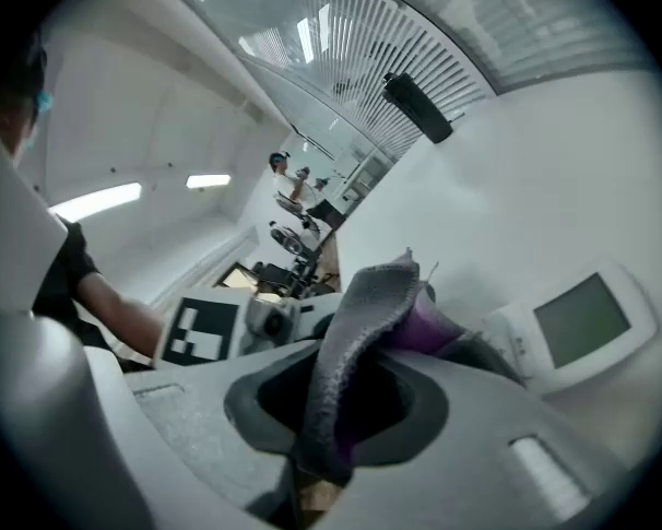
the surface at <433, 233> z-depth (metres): 0.19
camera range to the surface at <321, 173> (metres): 3.51
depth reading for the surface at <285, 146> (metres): 3.41
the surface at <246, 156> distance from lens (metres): 3.51
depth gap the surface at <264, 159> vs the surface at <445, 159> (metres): 3.32
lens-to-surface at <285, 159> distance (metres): 1.91
